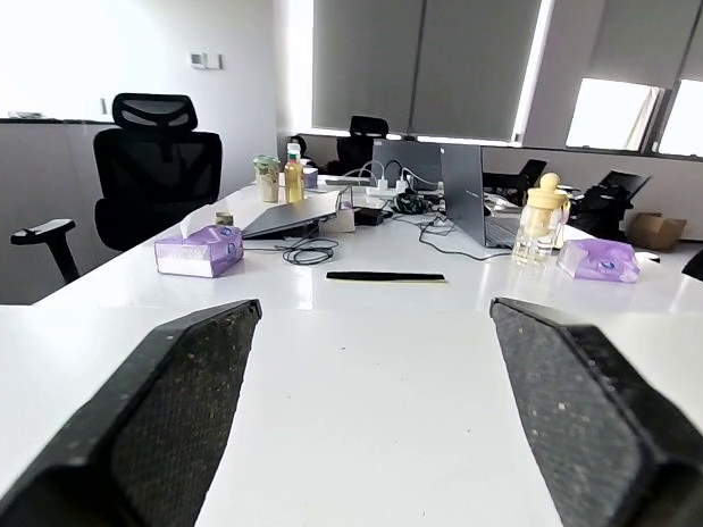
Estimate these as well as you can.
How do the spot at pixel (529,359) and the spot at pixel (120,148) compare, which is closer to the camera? the spot at pixel (529,359)
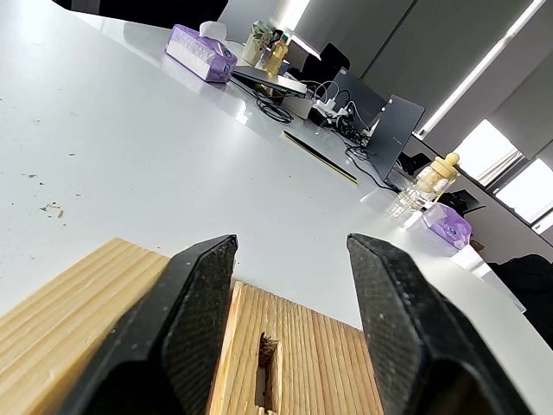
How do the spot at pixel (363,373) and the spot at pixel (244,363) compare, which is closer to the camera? the spot at pixel (244,363)
